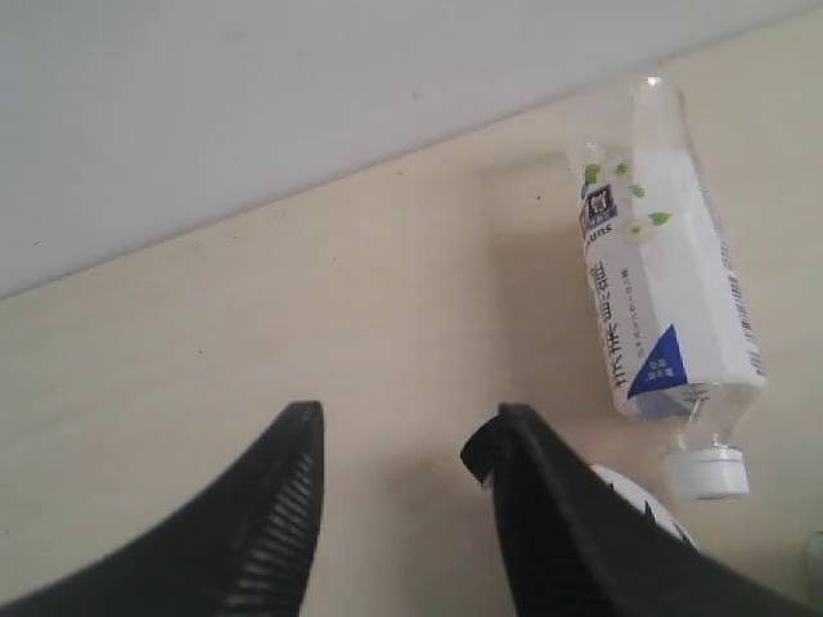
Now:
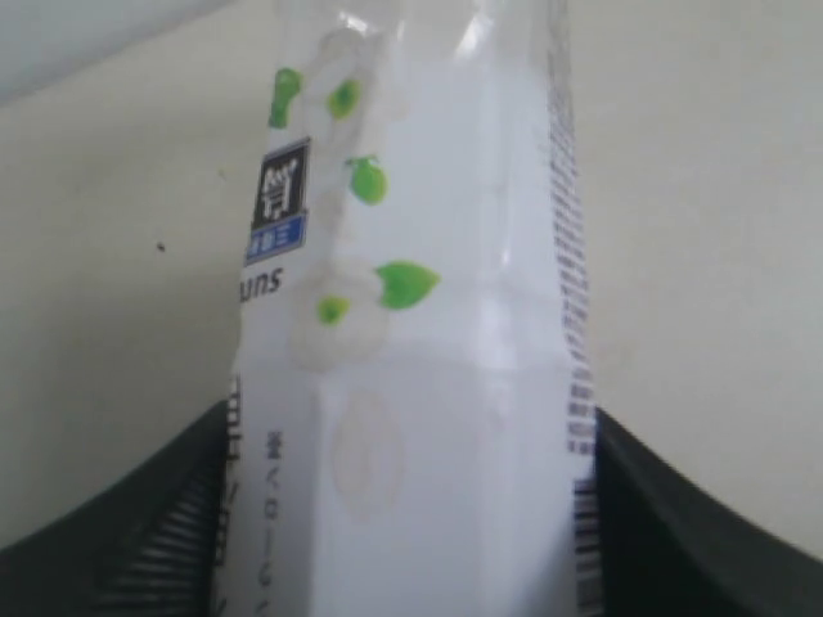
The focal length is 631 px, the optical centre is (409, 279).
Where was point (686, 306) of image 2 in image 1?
[820, 243]
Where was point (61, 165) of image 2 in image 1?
[485, 156]
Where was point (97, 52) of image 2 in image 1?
[506, 104]
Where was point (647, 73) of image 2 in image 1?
[810, 124]
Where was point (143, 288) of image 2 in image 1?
[524, 213]
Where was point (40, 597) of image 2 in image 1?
on the gripper
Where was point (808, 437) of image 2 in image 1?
out of view
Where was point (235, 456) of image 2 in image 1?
on the gripper
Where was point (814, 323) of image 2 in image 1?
out of view
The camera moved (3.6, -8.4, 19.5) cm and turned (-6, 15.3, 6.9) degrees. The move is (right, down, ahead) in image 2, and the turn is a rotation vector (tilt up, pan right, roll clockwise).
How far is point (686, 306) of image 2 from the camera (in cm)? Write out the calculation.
Match in image 1: (820, 243)
Lens distortion: small
With the camera's turn undone = (820, 243) rotated by (6, -15.3, -6.9) degrees = (606, 150)
Shift in y = 150 - 306 = -156 px
Pixels from centre = 150 - 279 = -129 px
Depth = (focal length · move down - pixels from centre · move ahead) / shift = (631 · (-8.4) - (-129) · 19.5) / (-156) = (-5300.4 - (-2515.5)) / (-156) = -2784.9 / (-156) = 17.9 cm
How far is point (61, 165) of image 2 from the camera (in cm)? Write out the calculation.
Match in image 1: (485, 156)
Lens distortion: small
With the camera's turn undone = (485, 156) rotated by (6, -15.3, -6.9) degrees = (295, 86)
Shift in x = 295 - 61 = 234 px
Pixels from centre = 295 - 409 = -114 px
Depth = (focal length · move right - pixels from centre · move ahead) / shift = (631 · 3.6 - (-114) · 19.5) / 234 = (2271.6 - (-2223)) / 234 = 4494.6 / 234 = 19.2 cm
